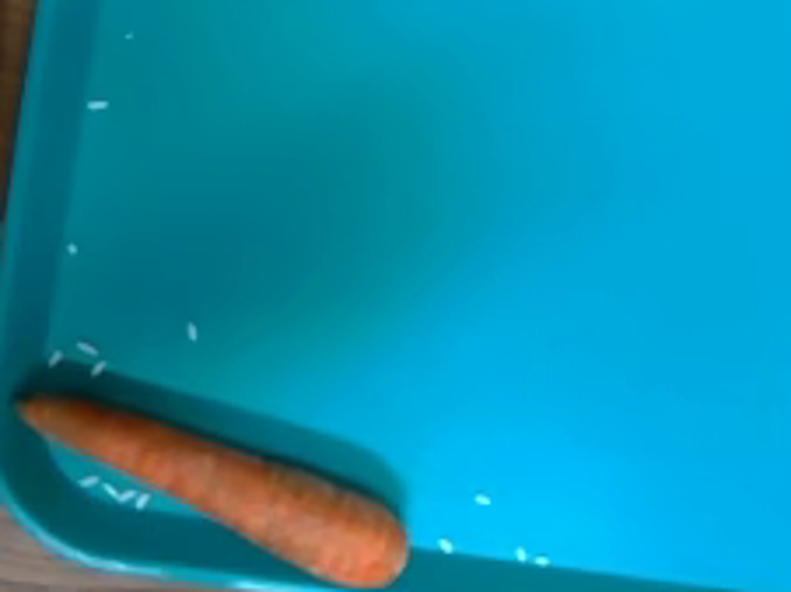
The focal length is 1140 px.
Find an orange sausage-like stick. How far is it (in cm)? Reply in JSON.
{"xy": [323, 527], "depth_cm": 35.0}
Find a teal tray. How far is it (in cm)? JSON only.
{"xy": [687, 61], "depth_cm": 36.2}
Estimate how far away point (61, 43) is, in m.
0.328
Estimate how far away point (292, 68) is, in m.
0.347
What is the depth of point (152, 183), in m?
0.348
